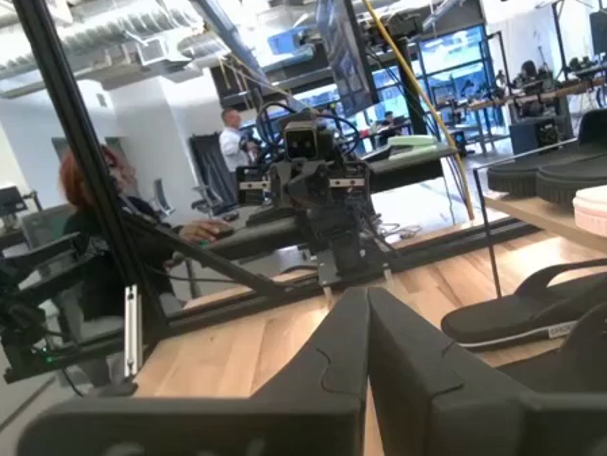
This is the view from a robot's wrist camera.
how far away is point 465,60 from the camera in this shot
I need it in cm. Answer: 461.6 cm
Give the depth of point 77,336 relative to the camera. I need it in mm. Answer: 820 mm
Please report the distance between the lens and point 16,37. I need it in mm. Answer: 4243 mm
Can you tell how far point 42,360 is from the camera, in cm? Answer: 79.8 cm
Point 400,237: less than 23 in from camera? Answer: no
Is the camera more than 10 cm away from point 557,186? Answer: yes
